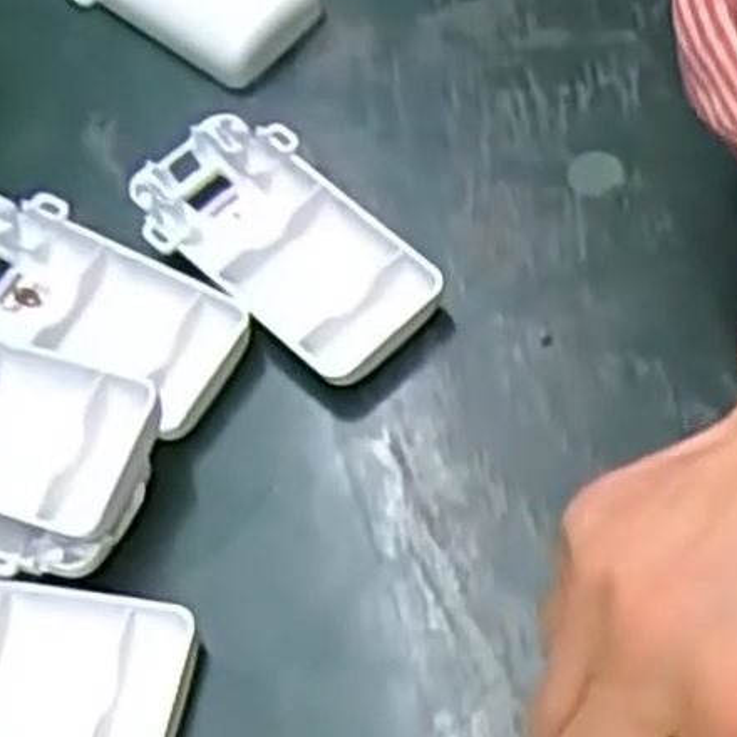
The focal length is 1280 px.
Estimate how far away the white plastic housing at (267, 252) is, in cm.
37.2
